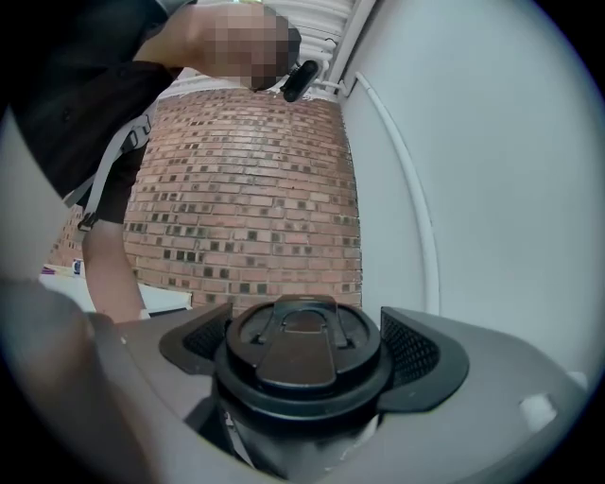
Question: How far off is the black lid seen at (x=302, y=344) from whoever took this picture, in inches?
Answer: 2.4in or so.

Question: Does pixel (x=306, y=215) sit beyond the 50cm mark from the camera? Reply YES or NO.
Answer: YES

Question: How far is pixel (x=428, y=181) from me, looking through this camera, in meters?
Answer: 0.372m from the camera.

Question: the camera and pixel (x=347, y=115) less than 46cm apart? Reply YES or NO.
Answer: NO

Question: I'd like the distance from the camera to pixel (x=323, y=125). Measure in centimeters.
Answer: Its depth is about 91.0cm.

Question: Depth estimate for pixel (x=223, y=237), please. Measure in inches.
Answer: Its depth is about 24.0in.

